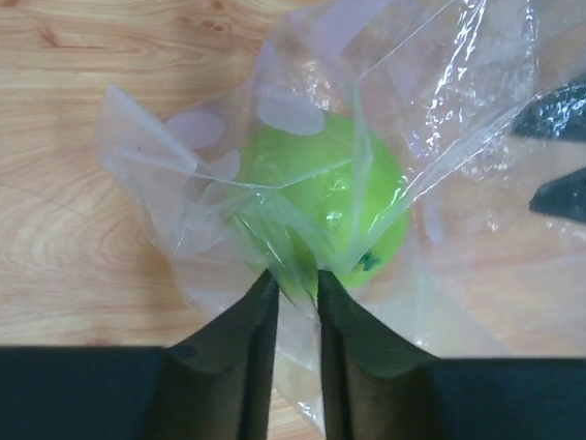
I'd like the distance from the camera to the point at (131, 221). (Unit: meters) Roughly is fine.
0.19
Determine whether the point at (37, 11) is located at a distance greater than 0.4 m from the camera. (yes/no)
no
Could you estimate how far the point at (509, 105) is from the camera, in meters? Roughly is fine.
0.27
